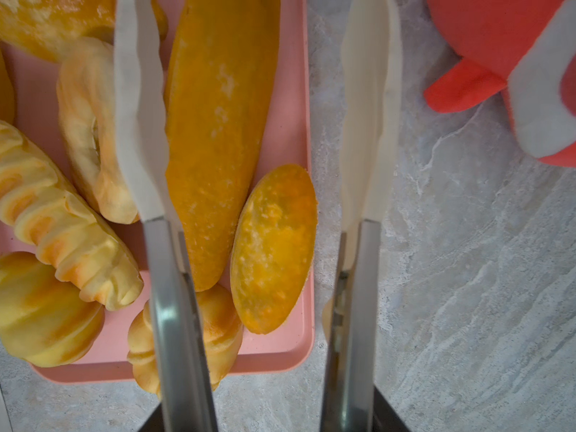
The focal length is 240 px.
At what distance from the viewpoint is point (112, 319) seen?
21.2 cm

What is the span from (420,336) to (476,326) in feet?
0.178

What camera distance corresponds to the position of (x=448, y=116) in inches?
8.31

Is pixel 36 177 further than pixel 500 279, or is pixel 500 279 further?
pixel 500 279

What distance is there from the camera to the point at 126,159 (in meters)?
0.067

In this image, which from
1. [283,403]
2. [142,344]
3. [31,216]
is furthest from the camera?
[283,403]

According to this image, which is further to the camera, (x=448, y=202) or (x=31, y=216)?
(x=448, y=202)

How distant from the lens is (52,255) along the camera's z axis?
14.1 cm

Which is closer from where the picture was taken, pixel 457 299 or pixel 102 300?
pixel 102 300

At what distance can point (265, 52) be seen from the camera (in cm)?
15.3

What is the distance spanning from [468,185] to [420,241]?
0.190 ft

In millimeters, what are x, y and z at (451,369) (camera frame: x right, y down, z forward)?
(163, 145, 246)

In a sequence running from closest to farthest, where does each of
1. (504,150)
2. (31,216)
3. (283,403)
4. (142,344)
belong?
(31,216)
(142,344)
(504,150)
(283,403)

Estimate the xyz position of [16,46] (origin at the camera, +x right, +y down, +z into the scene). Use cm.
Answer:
(-16.2, -9.5, 14.1)

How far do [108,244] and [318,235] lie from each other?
15.9 centimetres

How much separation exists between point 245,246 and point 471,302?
0.221 m

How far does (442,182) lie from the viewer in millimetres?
218

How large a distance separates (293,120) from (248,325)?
151 millimetres

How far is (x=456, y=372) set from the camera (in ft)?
0.808

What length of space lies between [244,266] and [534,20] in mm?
211

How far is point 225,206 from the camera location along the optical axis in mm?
161

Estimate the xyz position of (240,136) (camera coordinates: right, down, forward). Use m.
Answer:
(-0.031, -0.046, 0.155)

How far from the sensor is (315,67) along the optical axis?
0.199 m
